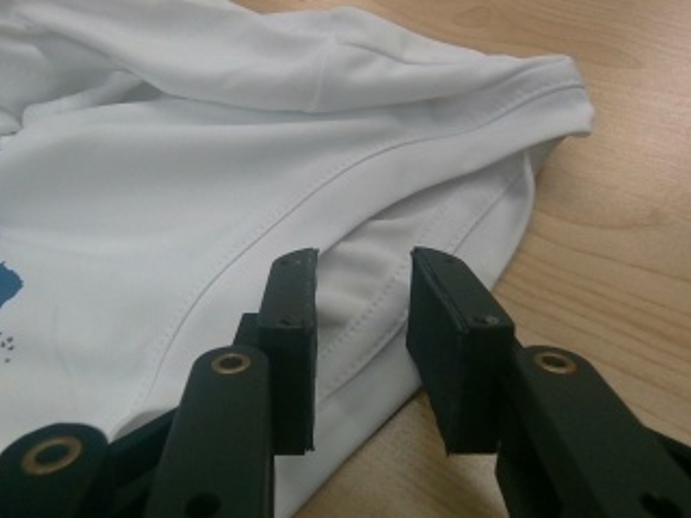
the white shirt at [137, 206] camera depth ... 12.6 centimeters
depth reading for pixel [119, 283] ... 10.7 centimeters
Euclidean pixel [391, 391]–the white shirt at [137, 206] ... 8.5 centimeters
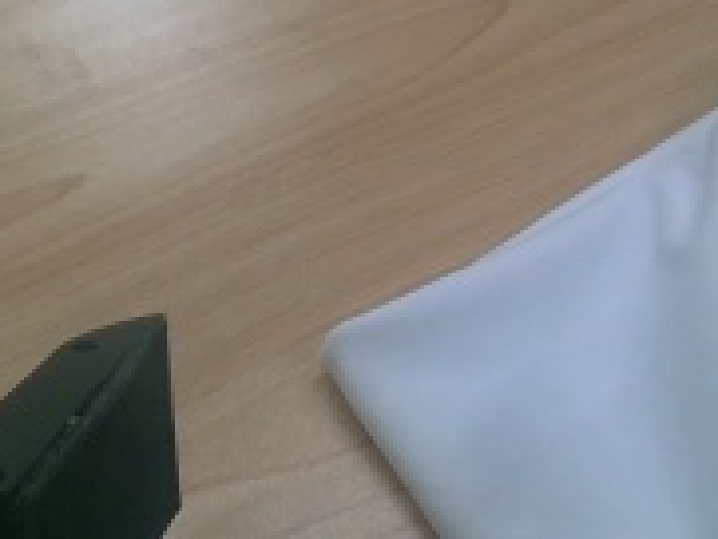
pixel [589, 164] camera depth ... 16.7 centimeters
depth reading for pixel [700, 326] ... 14.3 centimeters
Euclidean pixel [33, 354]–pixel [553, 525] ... 8.6 centimeters
